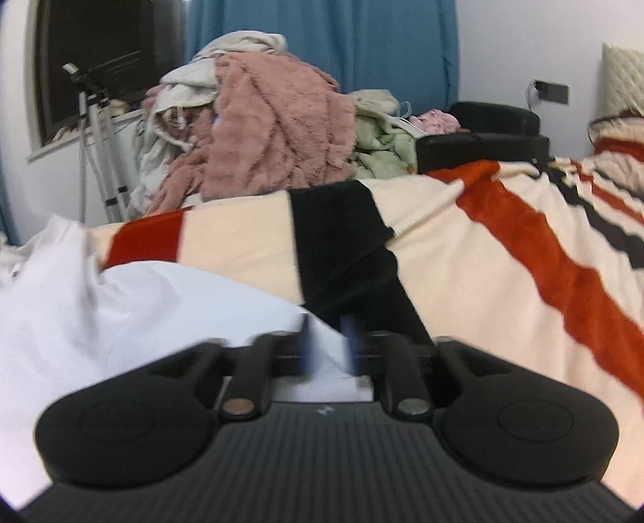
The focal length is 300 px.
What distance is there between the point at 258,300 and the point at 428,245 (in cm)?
15.1

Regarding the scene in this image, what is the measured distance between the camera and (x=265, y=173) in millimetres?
745

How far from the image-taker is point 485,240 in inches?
9.77

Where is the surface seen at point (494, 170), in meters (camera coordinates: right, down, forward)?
(0.220, -0.103, 0.340)

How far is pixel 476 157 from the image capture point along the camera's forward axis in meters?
0.827

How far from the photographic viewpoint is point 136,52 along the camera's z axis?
102.1cm

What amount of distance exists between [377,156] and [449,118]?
1.747 ft

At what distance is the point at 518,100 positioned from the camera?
106.6 cm

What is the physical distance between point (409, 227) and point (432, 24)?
5.336 ft

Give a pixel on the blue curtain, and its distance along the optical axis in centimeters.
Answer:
(342, 52), 119.5 centimeters

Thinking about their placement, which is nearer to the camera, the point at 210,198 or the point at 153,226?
the point at 153,226

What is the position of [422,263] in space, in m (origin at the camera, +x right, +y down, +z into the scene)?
(0.076, 0.012, 0.233)

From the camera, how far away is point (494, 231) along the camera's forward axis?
0.256m

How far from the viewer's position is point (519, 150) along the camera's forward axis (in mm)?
871

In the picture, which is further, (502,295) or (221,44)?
(221,44)

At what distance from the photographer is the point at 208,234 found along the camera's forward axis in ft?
0.898

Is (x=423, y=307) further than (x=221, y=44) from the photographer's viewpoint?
No

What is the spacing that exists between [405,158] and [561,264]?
752mm
